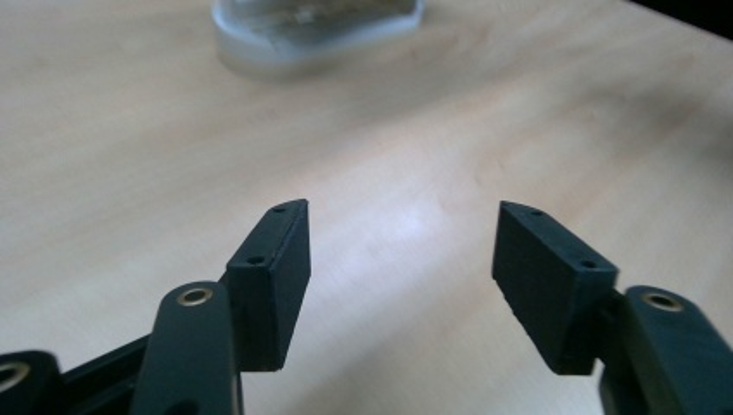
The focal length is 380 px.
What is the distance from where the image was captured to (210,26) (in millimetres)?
279

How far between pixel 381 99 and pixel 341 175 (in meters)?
0.076

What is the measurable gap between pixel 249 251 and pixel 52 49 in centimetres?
26.2

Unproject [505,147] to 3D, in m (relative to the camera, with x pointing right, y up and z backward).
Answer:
(0.083, 0.036, -0.226)

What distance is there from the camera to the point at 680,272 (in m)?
0.180

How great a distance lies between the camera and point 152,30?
0.267 metres

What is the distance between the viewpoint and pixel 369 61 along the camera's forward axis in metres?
0.273

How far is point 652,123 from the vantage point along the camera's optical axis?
10.44 inches

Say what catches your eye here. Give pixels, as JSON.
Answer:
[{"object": "clear container", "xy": [312, 30]}]

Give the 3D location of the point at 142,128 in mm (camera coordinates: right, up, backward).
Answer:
(-120, 42, -199)

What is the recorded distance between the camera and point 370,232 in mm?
173

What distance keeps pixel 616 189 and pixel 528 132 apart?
0.199ft

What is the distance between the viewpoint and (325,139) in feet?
0.695

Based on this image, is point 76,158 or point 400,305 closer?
point 400,305

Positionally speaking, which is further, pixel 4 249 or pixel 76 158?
pixel 76 158

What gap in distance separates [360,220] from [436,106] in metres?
0.111

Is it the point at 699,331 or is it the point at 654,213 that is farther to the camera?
the point at 654,213

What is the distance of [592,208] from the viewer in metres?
0.201
